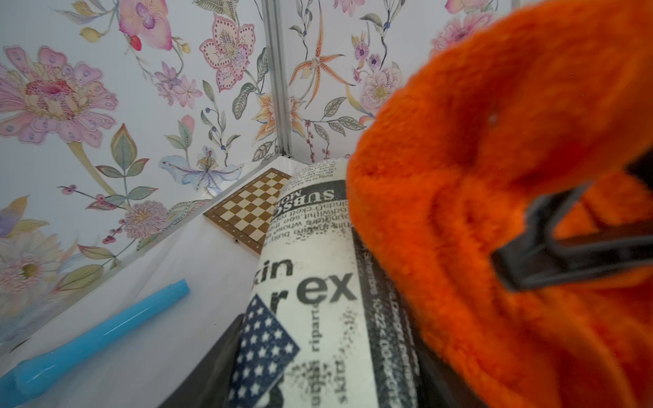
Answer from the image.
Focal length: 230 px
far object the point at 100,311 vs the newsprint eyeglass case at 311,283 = the point at 100,311
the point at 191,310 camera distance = 40.1 centimetres
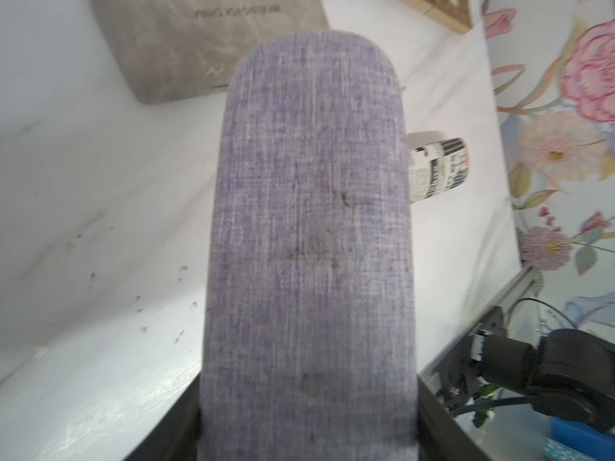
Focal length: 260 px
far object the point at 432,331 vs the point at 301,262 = the point at 432,331
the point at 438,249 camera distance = 35.8 centimetres
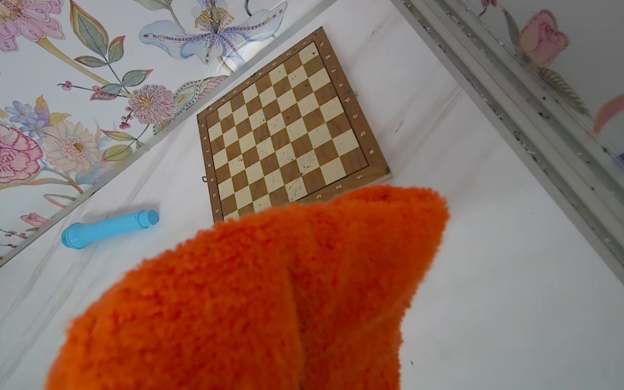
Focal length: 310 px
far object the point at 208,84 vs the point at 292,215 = the point at 208,84
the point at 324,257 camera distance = 8.3 centimetres
